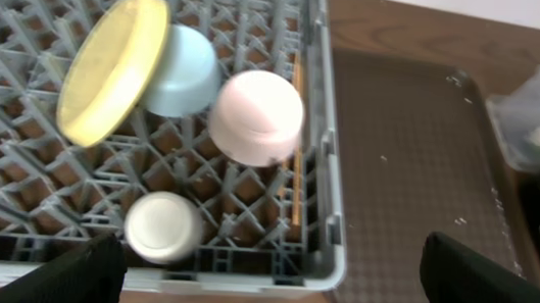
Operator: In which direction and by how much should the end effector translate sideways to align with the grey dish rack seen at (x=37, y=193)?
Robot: 26.1 centimeters to the left
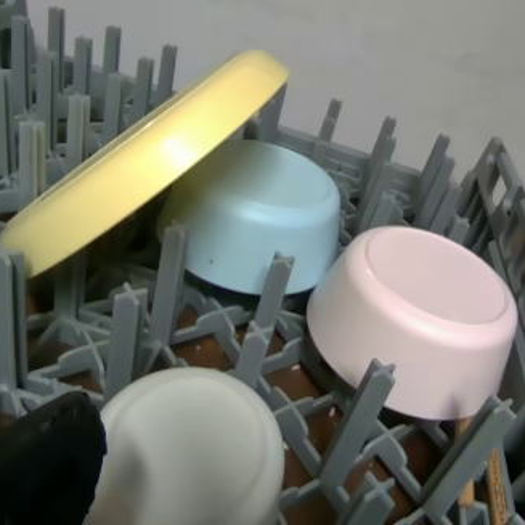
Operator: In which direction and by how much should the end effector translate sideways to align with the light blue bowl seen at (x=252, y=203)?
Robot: 4.1 centimeters to the left
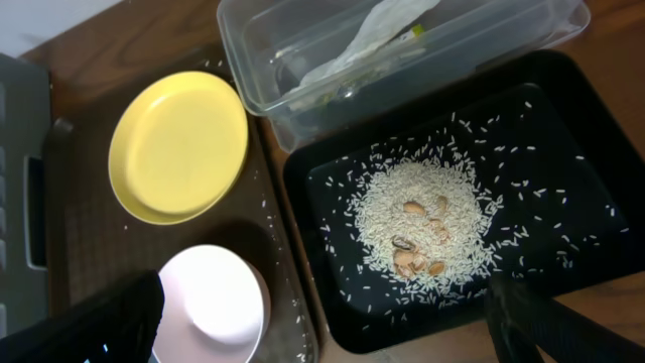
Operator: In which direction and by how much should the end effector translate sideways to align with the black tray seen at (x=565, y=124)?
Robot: 22.1 centimeters to the right
